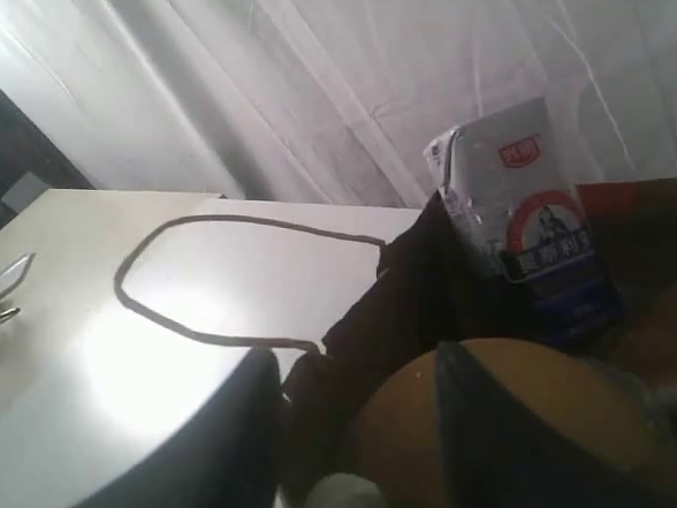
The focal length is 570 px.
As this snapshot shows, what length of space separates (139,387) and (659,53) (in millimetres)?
671

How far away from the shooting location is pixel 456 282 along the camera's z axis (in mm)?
277

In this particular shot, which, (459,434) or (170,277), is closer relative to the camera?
(459,434)

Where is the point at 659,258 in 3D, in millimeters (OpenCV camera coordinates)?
(142, 2, 251)

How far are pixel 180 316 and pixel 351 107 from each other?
1.257ft

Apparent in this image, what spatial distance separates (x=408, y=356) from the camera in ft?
0.760

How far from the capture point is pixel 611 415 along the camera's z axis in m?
0.132

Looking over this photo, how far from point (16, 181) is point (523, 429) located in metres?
3.295

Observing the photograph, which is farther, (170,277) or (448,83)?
(170,277)

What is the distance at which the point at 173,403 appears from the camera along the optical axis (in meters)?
0.664

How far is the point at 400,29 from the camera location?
2.039 ft

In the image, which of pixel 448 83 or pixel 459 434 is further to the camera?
pixel 448 83

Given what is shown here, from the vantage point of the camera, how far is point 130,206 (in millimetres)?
1433

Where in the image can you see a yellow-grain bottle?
(403, 447)

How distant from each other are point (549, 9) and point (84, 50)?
1074mm

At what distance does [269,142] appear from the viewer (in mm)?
1046

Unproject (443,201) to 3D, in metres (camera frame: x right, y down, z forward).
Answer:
(0.050, -0.024, 0.263)

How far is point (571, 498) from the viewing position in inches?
2.56
